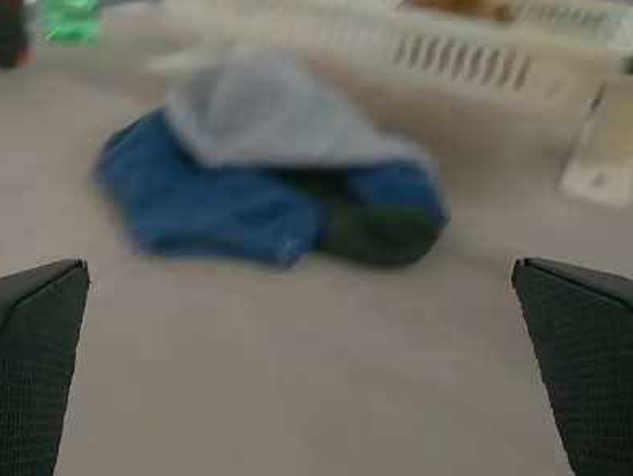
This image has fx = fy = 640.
the spot at (502, 65) distance from viewpoint: 40.0 cm
the spot at (245, 163) camera range: 34.8 cm
depth of the spot at (161, 228): 29.9 cm
